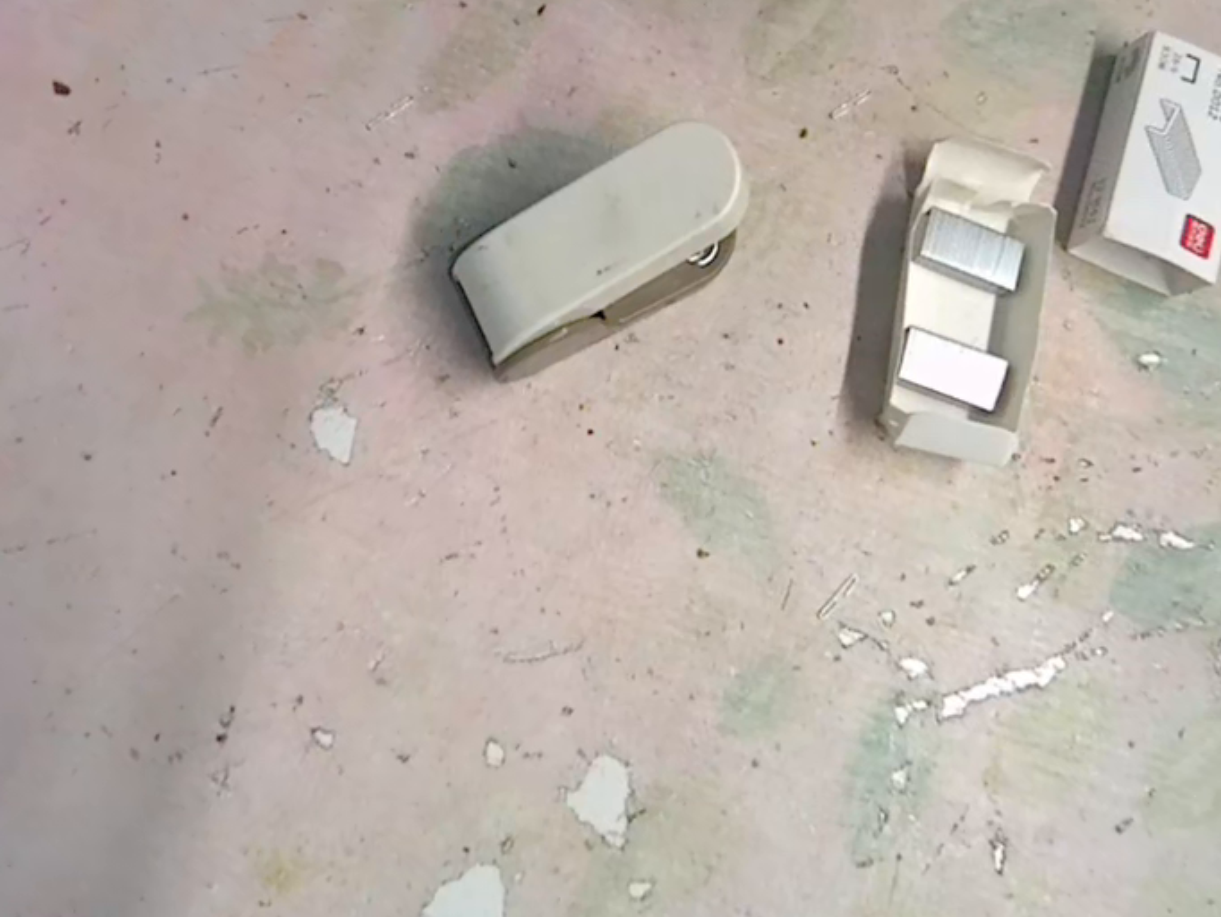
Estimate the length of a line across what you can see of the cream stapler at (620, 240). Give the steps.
Actual size ≈ 6.2 cm
Edge pixels: (474, 316), (743, 177)
Apparent size = sqrt((743 - 474)^2 + (316 - 177)^2) = 303 px
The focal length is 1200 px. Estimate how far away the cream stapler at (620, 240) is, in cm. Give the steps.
Depth = focal length * actual size / apparent size = 1200 * 6.2 / 303 = 24.6 cm
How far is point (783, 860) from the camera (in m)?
0.262
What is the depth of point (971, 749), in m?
0.272
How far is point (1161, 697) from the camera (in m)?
0.281
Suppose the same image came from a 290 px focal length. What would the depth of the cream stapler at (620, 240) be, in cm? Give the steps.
Depth = focal length * actual size / apparent size = 290 * 6.2 / 303 = 5.9 cm
